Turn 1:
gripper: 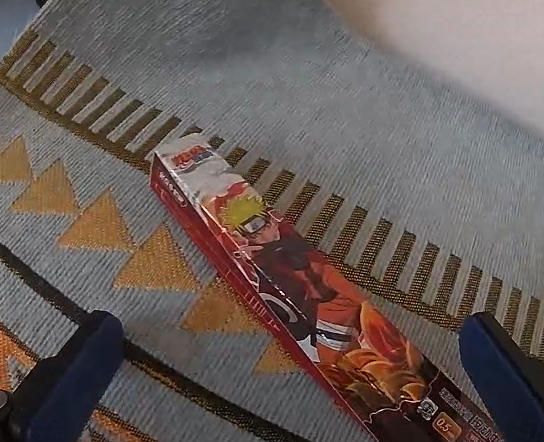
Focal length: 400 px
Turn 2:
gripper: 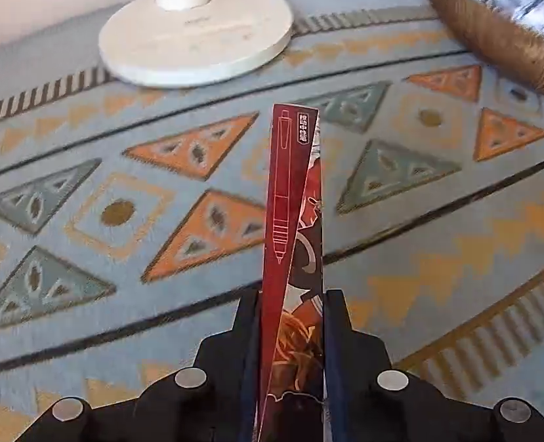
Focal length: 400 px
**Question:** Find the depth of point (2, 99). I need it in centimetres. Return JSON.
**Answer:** {"estimate_cm": 26.2}

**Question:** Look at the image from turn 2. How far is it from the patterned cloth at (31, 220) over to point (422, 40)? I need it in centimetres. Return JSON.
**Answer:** {"estimate_cm": 32.7}

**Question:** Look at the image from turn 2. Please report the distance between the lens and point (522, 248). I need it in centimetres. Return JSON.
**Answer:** {"estimate_cm": 18.8}

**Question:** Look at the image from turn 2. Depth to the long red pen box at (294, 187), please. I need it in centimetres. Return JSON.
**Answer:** {"estimate_cm": 12.4}

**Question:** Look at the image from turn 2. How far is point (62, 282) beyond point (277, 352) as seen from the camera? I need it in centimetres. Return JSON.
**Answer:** {"estimate_cm": 8.1}

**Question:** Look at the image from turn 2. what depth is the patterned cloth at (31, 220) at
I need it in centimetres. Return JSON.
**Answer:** {"estimate_cm": 19.7}

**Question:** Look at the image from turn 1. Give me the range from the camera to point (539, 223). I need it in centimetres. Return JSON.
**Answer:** {"estimate_cm": 16.5}

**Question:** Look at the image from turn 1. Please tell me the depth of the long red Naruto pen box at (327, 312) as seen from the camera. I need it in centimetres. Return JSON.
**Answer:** {"estimate_cm": 11.4}

